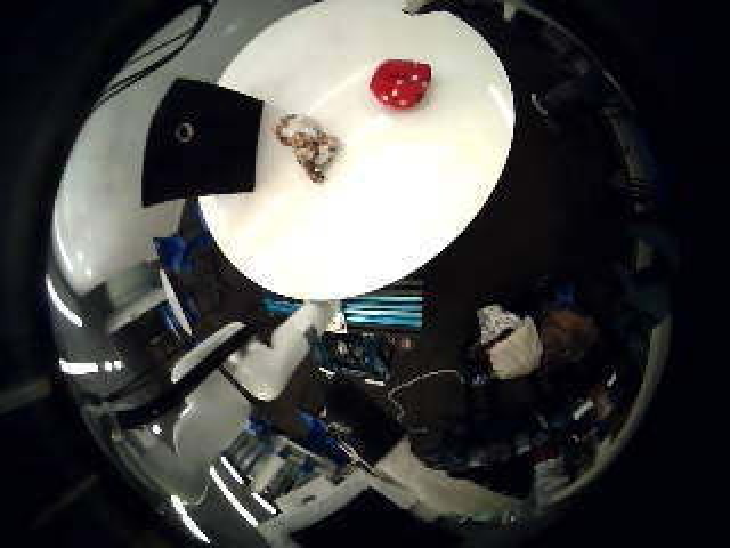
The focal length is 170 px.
quick check: the spot at pixel (477, 359) or the white table at (377, 218) closer to cam?

The white table at (377, 218).

Can you tell how far the small spotted toy at (309, 147) is from the camera?

~262 millimeters.

Need depth of the spot at pixel (468, 247) from the camera.

~906 millimeters.

depth of the spot at pixel (391, 119)

~256 millimeters.

